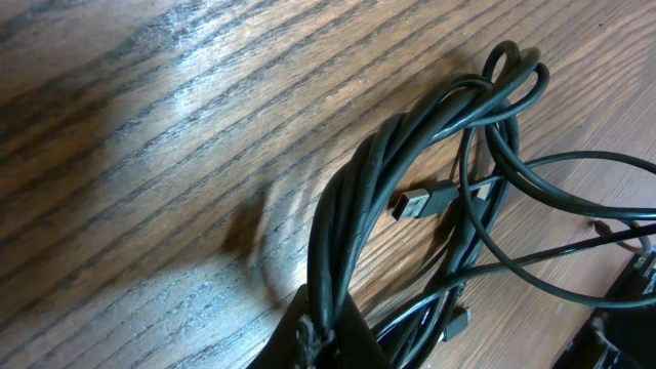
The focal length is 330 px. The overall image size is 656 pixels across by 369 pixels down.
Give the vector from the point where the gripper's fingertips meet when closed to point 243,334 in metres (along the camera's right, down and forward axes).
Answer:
(-0.028, 0.017, 0.018)

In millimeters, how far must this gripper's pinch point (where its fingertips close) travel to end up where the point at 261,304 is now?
30

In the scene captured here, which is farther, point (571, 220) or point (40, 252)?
point (571, 220)

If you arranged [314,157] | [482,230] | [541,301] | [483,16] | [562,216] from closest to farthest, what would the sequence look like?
[314,157], [483,16], [482,230], [562,216], [541,301]

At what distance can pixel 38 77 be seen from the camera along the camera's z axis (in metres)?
0.066

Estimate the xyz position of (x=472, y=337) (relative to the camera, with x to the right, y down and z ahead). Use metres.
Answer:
(0.097, 0.104, 0.225)

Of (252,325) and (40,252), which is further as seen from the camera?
(252,325)

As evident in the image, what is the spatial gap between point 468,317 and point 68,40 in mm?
233

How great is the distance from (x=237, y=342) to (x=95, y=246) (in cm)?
5.7

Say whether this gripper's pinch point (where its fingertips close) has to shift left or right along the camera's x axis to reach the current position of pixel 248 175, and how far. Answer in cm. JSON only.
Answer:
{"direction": "left", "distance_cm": 2.3}

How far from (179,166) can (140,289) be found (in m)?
0.035

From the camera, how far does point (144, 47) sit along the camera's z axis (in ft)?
0.243

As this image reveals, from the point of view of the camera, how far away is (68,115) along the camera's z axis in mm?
70

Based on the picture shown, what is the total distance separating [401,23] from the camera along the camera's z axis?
0.113 metres

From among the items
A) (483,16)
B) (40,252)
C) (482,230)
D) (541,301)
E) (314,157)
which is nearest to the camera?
(40,252)

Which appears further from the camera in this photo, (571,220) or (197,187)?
(571,220)

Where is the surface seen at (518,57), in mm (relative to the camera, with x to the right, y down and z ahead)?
(73, -49, 128)

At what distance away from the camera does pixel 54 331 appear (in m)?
0.080

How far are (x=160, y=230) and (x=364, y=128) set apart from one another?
7.1 cm

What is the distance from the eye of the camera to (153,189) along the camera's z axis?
0.084 meters

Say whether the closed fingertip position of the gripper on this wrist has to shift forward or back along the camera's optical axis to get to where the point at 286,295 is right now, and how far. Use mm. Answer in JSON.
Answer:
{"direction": "forward", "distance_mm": 24}

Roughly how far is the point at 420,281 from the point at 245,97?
0.125 metres

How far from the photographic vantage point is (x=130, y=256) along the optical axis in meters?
0.085

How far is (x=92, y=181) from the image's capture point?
76 millimetres

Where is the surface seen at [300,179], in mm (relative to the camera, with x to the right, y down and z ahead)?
(-9, -2, 108)

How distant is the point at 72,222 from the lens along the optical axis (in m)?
0.076
